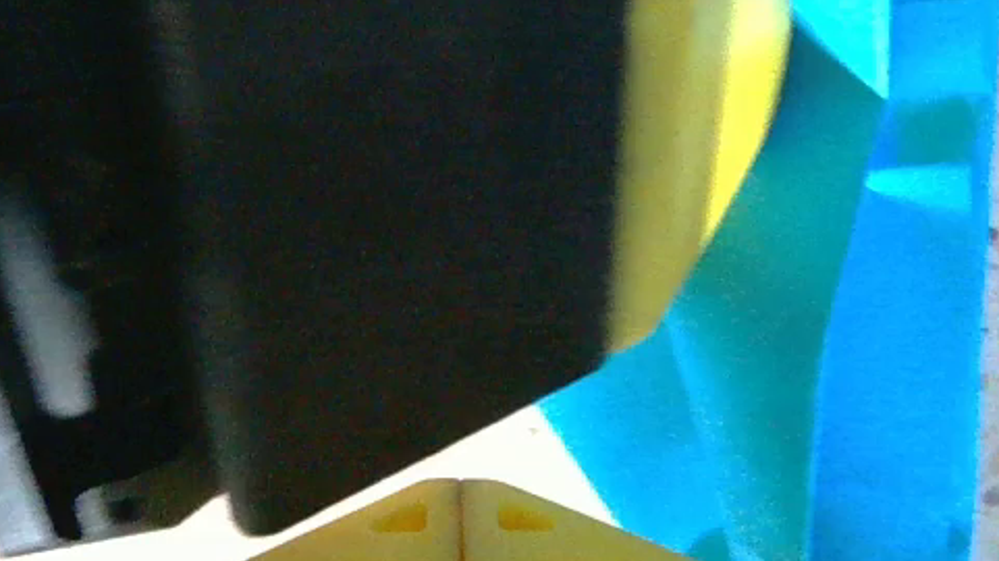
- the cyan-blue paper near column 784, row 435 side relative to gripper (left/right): Right.
